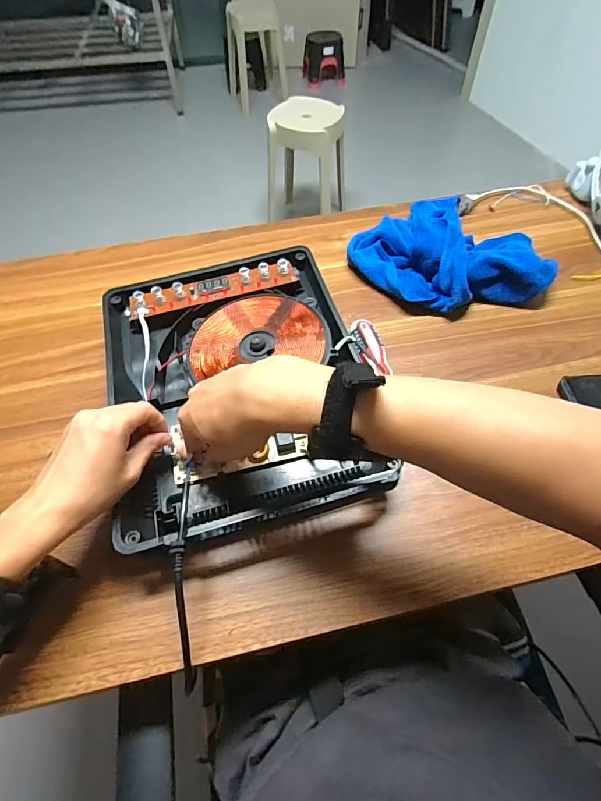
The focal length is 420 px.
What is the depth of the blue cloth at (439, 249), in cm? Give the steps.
Endpoints: (380, 222), (530, 306)
True span ≈ 24.5 cm
Span in pixels = √((530 − 380)² + (306 − 222)²) = 172 px
Depth = focal length × true span / span in pixels = 420 × 24.5 / 172 = 59.8 cm
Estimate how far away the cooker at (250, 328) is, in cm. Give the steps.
Endpoints: (111, 532), (401, 465)
True span ≈ 33.7 cm
Span in pixels = √((401 − 111)² + (532 − 465)²) = 298 px
Depth = focal length × true span / span in pixels = 420 × 33.7 / 298 = 47.5 cm
